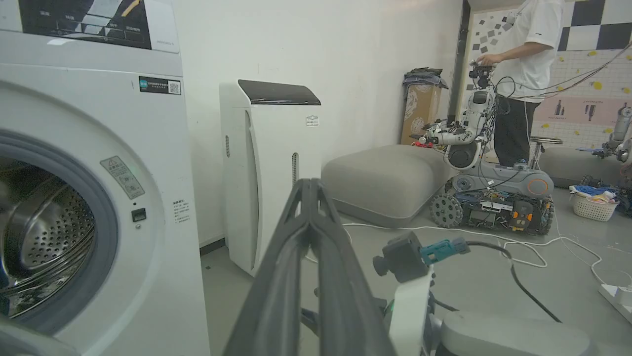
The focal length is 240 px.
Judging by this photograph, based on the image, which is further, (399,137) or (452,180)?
(399,137)

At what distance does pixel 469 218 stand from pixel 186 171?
154.8 centimetres

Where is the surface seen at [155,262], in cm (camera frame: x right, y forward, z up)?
(-30.4, 46.1, -17.6)

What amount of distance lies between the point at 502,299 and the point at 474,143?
2.697 feet

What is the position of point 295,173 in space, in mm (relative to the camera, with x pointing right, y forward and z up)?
(-68, 945, -9)

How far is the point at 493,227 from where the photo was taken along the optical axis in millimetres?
1373

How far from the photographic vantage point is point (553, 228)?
1.423 meters

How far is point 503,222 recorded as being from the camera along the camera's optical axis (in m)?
1.338

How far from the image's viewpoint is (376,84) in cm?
191.0

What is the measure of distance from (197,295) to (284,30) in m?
1.197

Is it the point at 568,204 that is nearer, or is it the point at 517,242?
the point at 517,242

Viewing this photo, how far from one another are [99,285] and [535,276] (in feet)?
4.983

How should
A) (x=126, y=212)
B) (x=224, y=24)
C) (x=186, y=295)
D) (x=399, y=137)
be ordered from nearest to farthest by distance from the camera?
(x=126, y=212), (x=186, y=295), (x=224, y=24), (x=399, y=137)

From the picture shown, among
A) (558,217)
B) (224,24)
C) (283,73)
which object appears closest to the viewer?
(224,24)

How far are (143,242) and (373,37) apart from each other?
1874mm

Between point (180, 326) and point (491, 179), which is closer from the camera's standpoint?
point (180, 326)

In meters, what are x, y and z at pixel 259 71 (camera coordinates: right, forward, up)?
(-0.253, 1.156, 0.478)

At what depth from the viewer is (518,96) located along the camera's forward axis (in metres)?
1.383

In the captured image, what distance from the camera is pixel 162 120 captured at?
421mm

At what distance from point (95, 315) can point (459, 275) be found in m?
1.214

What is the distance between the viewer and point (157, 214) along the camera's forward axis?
17.75 inches

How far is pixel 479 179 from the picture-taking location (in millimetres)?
1421

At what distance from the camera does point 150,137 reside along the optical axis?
1.350ft
